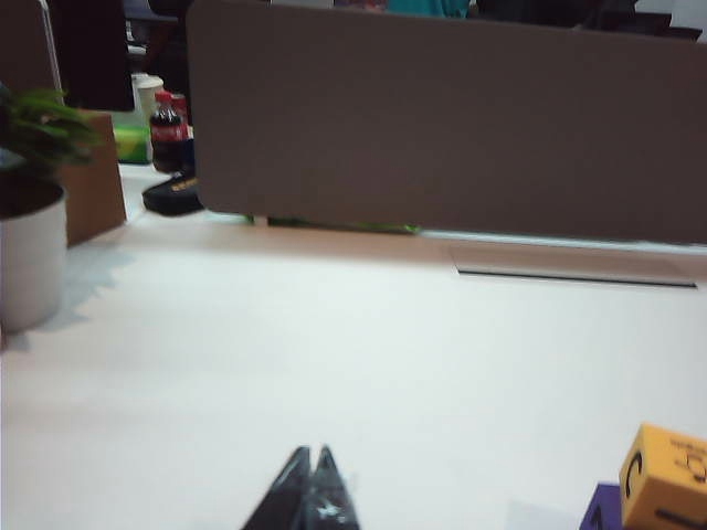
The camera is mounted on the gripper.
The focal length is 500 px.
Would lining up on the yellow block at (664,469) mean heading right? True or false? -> True.
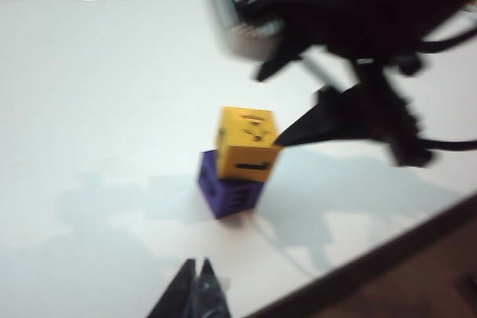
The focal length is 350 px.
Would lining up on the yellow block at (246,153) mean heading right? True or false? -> True.
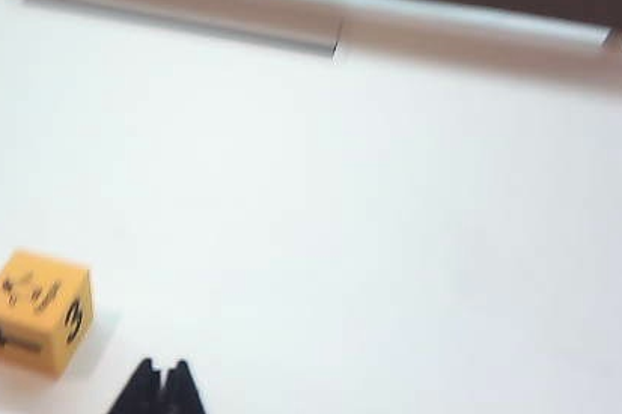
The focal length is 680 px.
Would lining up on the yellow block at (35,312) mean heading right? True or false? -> False.
